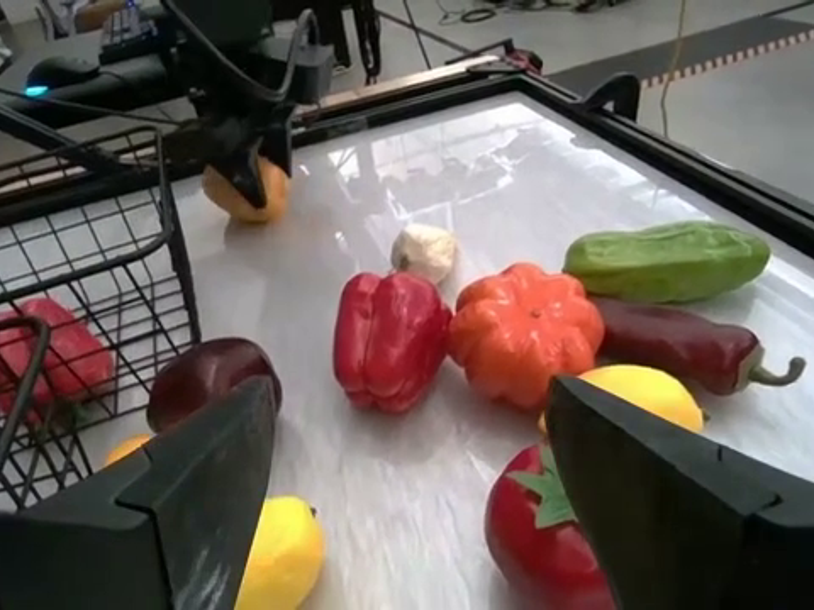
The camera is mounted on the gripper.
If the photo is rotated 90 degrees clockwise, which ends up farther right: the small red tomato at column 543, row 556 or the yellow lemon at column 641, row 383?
the yellow lemon

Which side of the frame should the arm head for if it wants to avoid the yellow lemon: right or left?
left

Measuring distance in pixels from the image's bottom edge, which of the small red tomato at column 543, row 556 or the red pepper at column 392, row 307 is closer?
the small red tomato

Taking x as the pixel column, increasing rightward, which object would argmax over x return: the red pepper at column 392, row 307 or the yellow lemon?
the yellow lemon

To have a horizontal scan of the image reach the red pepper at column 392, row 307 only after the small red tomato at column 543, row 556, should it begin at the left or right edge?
right

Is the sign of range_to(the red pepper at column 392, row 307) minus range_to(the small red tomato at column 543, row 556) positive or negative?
positive

